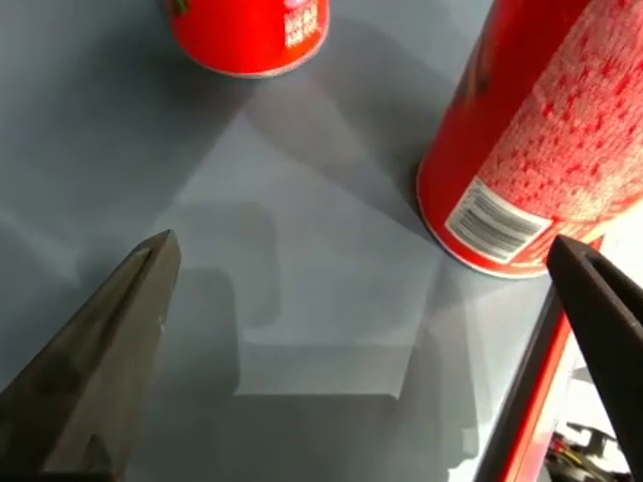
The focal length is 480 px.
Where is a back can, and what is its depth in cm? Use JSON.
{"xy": [247, 34], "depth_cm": 17.5}
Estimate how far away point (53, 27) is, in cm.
20.2
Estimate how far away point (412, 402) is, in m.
0.157
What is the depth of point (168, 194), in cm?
17.9
